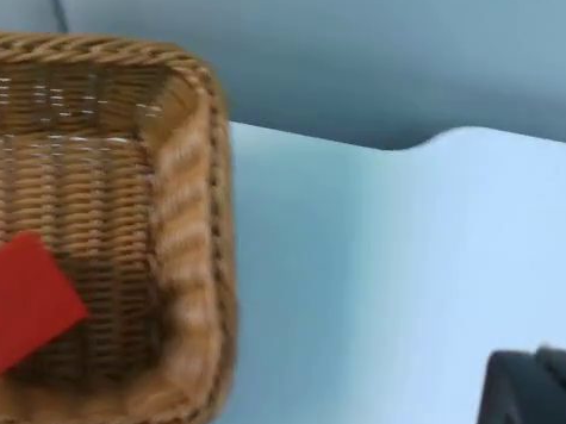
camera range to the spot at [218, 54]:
19.4 in.
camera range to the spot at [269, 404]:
16.3 in.
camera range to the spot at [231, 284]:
13.8 in.
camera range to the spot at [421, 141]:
21.8 in.
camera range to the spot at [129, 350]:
15.3 in.
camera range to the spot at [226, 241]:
14.0 in.
